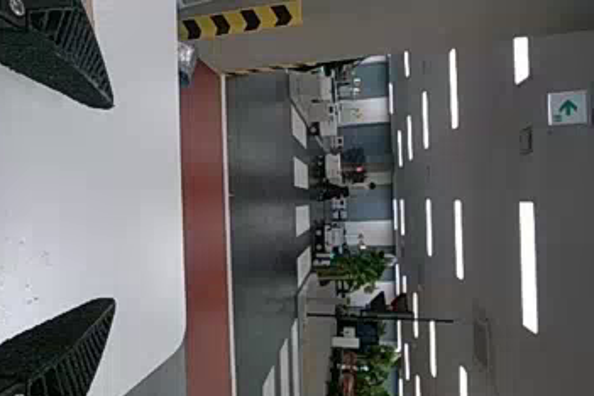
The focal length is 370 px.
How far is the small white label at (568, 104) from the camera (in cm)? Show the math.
Real size ≈ 22.7 cm
Edges: (568, 92), (568, 124)
Size in the image = 124 - 92 = 32 px
Distance from the camera = focal length * real size / size in the image = 370 * 22.7 / 32 = 262.5 cm
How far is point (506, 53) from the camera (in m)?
3.984
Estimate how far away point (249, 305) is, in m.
3.947
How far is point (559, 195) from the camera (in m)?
3.047
